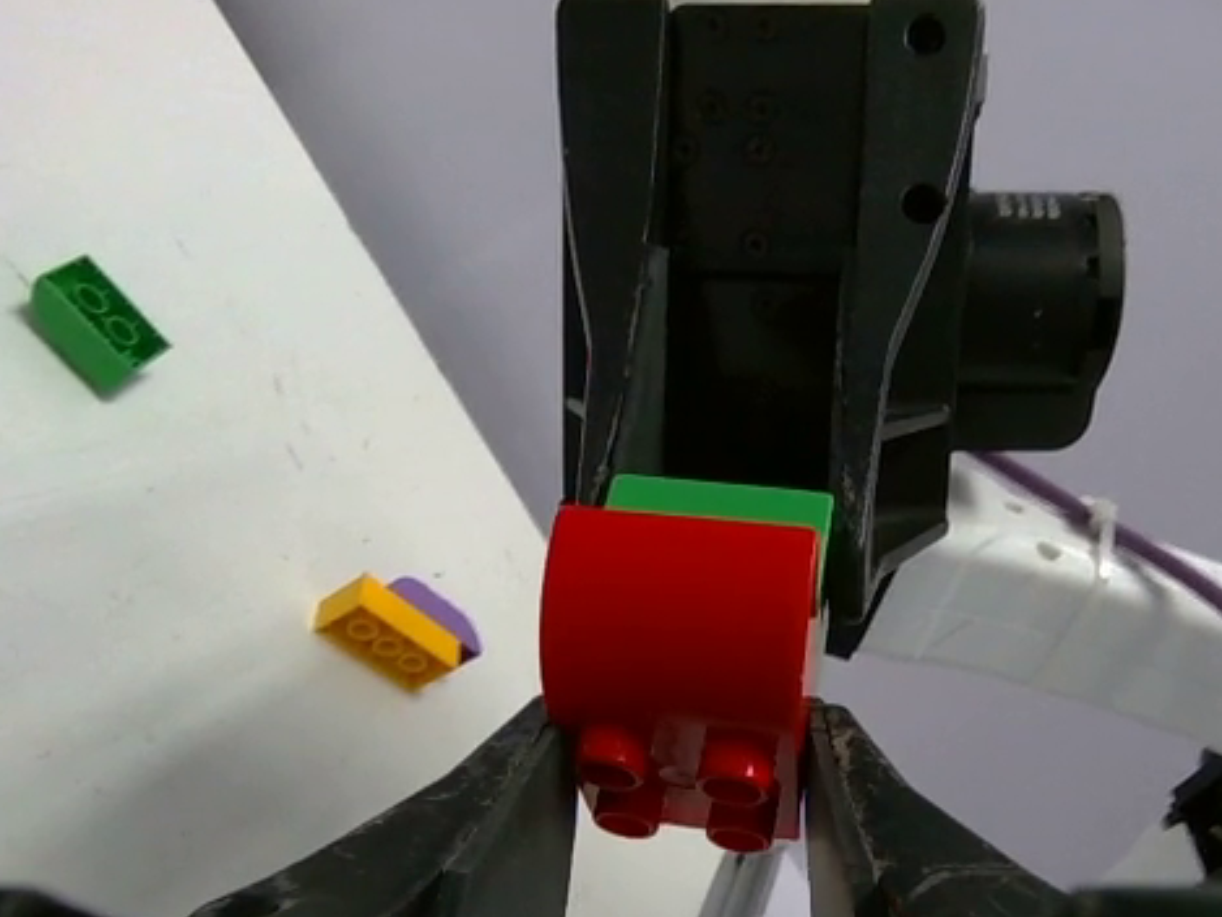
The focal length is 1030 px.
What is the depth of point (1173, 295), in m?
0.632
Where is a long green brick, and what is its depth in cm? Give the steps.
Pixel: (89, 324)
Opposite edges: (46, 275), (136, 372)
Size in pixels = √((136 − 46)² + (372 − 275)²) = 132 px
True size ≈ 5.1 cm
Depth = focal length × true size / size in pixels = 1030 × 5.1 / 132 = 39.8 cm
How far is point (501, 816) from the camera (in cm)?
9.7
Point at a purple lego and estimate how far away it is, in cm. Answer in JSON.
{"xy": [410, 587], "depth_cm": 50.6}
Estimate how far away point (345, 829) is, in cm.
44.7
